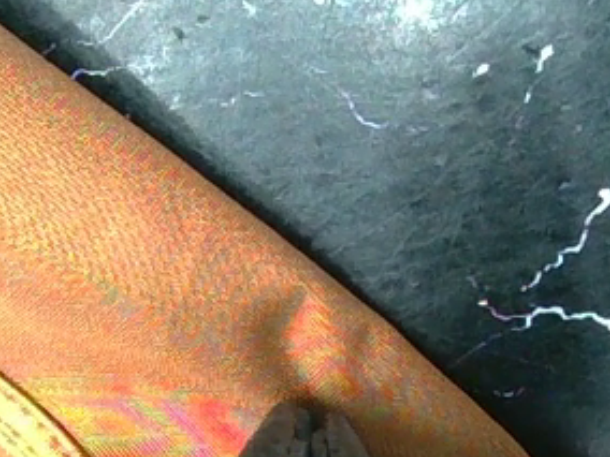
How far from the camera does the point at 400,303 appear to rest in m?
0.144

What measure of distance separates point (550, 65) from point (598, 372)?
0.151 feet

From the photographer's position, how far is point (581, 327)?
13.6 centimetres

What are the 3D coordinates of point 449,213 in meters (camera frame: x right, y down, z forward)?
(0.021, -0.002, 0.137)

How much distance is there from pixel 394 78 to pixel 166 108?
0.117ft

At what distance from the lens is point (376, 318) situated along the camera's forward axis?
141 millimetres

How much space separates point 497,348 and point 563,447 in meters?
0.020

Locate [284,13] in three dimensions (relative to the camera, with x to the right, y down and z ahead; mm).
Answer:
(-3, -30, 135)

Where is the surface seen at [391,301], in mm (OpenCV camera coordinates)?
(14, 12, 144)

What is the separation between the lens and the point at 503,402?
0.143 meters

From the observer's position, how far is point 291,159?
142 millimetres

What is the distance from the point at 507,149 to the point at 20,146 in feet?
0.230

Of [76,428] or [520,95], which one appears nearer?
[520,95]

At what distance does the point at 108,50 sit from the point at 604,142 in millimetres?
74

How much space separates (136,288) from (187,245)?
0.41 inches

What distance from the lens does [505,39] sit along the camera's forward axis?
0.128m

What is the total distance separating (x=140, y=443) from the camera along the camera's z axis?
0.149 m

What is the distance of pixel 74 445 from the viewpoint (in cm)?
15.1

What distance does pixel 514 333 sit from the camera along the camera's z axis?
0.458 feet
